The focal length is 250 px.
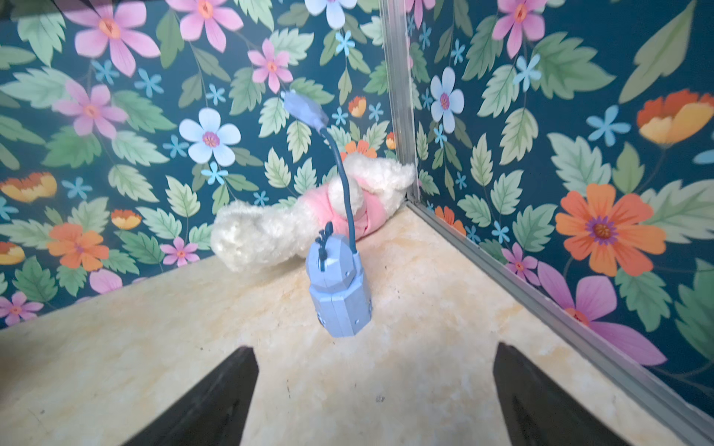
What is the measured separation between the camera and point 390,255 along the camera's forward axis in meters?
0.379

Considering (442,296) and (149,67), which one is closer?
(442,296)

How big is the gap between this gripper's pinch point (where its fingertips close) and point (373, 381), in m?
0.160

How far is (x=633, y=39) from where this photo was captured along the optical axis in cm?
18.8

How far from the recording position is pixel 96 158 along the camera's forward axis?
1.269ft

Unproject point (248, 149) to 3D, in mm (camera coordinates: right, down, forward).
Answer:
(-216, -117, 458)

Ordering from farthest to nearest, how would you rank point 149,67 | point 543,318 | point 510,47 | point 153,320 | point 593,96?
point 149,67 > point 153,320 > point 510,47 > point 543,318 > point 593,96

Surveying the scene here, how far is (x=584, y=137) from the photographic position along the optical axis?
9.30 inches

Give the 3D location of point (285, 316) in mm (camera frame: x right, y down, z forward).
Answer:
(-100, 114, 307)

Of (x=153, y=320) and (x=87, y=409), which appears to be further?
(x=153, y=320)

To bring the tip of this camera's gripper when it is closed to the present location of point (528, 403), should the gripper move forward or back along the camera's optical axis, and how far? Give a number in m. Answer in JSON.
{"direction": "back", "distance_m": 0.020}

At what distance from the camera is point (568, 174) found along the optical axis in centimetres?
25.9

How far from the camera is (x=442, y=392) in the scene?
21.1 centimetres

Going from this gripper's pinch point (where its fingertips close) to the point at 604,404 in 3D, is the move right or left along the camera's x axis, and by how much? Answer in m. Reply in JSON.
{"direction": "right", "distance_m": 0.182}

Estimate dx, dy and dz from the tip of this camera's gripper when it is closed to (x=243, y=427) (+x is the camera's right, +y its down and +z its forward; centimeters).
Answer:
(-4.9, 2.6, 0.2)

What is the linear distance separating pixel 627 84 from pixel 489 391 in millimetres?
255

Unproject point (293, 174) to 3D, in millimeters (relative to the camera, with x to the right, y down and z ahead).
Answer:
(-146, -81, 500)

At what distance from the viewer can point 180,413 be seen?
0.071 metres

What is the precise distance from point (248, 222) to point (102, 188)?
32.7cm

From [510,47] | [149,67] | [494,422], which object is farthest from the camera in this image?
[149,67]

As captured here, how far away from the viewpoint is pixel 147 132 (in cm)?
39.9

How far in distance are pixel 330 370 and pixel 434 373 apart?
9.8cm

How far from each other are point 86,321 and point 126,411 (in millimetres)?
220

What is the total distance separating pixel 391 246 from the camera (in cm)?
39.7

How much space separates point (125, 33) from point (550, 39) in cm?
53.4

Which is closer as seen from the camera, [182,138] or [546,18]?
[546,18]

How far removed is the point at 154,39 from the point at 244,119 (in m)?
0.146
